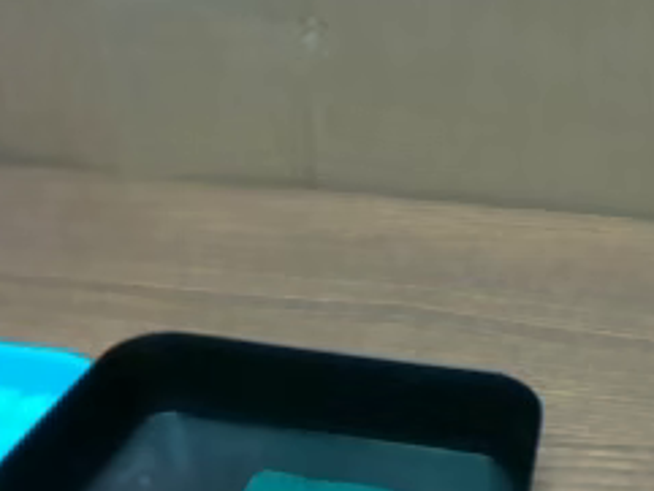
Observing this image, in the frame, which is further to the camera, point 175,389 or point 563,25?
point 563,25

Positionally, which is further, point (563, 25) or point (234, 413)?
point (563, 25)

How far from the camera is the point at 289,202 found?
2.120 feet

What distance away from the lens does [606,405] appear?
16.23 inches

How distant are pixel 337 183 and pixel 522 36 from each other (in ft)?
0.570

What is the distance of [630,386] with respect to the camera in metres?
0.425

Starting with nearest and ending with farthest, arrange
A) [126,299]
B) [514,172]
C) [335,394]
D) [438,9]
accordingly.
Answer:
[335,394] < [126,299] < [438,9] < [514,172]

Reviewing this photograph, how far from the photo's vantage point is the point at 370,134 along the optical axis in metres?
0.631

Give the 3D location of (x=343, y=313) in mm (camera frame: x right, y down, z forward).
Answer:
(11, 38, 504)

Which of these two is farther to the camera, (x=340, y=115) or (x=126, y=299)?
(x=340, y=115)

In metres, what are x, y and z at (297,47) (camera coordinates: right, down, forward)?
(-0.017, -0.135, 0.614)

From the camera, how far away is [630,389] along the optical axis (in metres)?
0.423

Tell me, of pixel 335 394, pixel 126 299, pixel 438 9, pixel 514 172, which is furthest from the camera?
pixel 514 172

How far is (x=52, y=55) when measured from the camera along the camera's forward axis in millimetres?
667

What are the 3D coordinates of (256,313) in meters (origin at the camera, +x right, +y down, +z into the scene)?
(-0.036, 0.038, 0.504)

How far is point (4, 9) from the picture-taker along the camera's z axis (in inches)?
25.97

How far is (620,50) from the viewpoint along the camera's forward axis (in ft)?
1.821

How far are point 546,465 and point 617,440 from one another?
39mm

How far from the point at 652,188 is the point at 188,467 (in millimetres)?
376

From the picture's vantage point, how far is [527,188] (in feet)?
2.027

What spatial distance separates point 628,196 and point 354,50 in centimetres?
21.7

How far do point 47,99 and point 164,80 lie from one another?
93 mm

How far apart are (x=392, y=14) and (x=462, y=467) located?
1.076 ft
